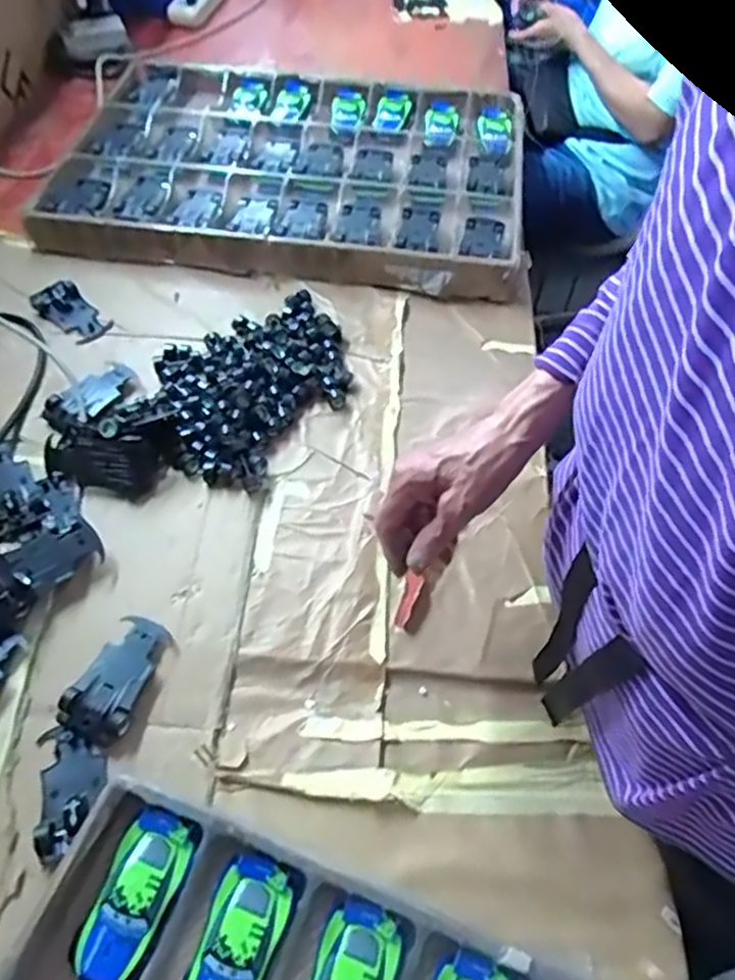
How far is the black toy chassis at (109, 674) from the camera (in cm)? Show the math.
Endpoints: (143, 617), (81, 737)
True size ~ 11.7 cm
Apparent size = sqrt((143 - 81)**2 + (737 - 617)**2) = 135 px
Focal length ~ 690 px
Depth = focal length * true size / apparent size = 690 * 11.7 / 135 = 59.8 cm
